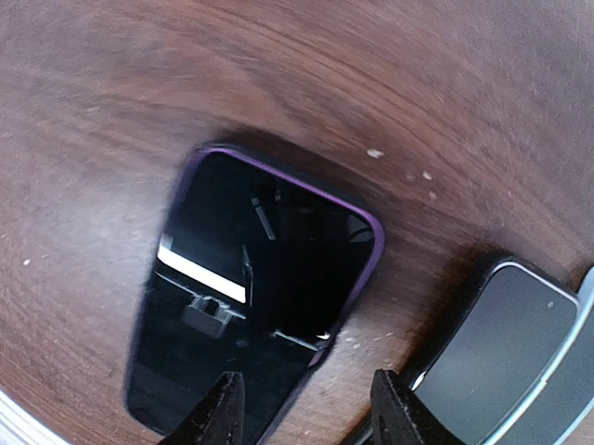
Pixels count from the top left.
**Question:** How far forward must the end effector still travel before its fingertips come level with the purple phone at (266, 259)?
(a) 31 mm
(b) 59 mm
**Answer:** a

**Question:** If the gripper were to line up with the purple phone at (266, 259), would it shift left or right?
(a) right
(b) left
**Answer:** b

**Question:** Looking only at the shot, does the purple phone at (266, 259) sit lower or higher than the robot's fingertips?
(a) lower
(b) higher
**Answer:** b

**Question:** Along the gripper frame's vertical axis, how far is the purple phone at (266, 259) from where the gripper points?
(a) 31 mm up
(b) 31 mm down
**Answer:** a

